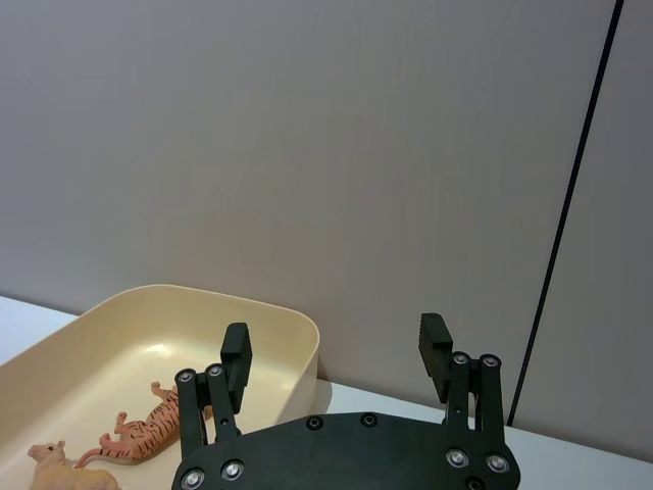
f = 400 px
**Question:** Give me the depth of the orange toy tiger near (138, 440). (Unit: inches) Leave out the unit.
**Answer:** 13.5

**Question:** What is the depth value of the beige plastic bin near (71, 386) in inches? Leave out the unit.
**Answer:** 15.6

